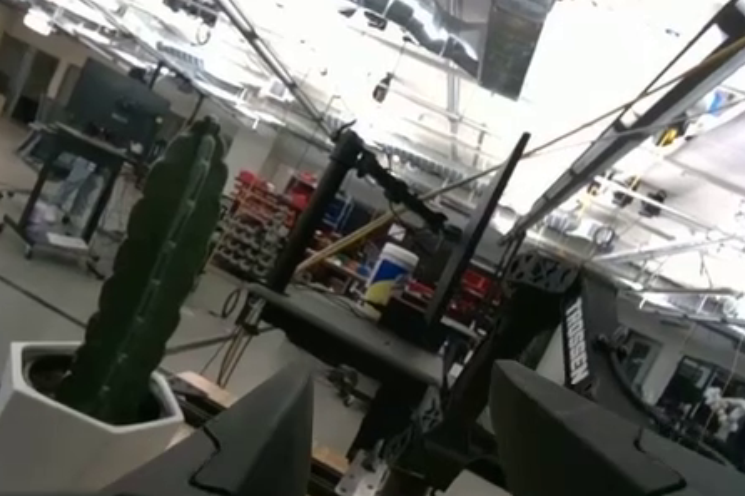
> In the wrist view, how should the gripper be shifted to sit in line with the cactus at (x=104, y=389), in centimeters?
20.0 centimeters to the left / 15.4 centimeters down
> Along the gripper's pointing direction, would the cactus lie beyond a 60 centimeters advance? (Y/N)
N
